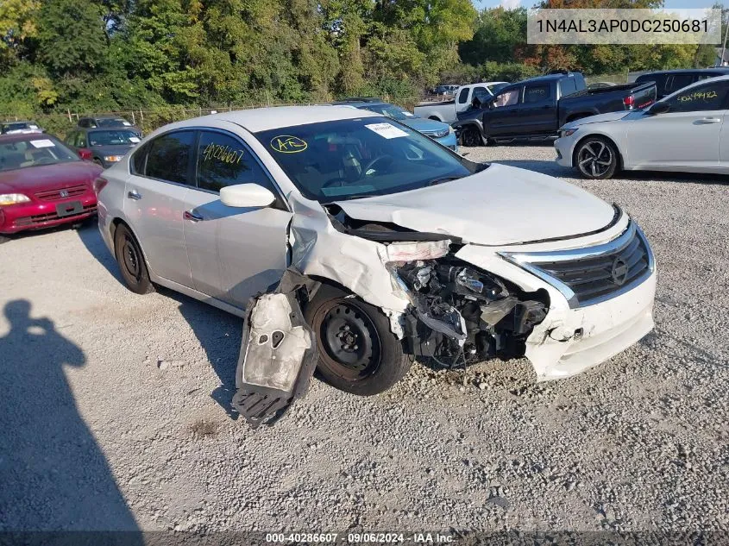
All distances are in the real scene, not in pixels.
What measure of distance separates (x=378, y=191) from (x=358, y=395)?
1.34m

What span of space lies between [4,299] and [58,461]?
3655mm

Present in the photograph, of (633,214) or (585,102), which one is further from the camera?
(585,102)

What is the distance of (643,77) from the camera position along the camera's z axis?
16578 mm

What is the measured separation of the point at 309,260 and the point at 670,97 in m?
8.04

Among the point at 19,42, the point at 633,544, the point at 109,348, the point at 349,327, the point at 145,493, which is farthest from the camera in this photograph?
the point at 19,42

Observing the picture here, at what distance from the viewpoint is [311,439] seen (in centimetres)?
347

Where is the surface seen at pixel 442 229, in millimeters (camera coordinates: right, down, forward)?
(435, -241, 3410)

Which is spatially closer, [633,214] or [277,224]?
[277,224]

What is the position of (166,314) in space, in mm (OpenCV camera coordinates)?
(-1807, 379, 5570)

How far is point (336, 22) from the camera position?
42.0 m

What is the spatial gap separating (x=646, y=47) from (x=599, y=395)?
2234 inches

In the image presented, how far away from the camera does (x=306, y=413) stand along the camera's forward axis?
3732 mm

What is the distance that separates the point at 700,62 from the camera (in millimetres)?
67438

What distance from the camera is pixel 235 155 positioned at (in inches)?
176

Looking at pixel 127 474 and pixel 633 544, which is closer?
pixel 633 544

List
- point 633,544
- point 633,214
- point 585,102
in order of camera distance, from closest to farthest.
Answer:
1. point 633,544
2. point 633,214
3. point 585,102

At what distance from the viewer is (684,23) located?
52.3 m

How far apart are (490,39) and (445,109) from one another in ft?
186

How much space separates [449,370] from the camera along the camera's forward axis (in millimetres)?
4020

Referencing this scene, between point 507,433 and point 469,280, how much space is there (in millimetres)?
881

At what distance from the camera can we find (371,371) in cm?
368

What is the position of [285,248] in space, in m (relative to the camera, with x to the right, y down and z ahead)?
(-0.51, -0.16, 3.94)
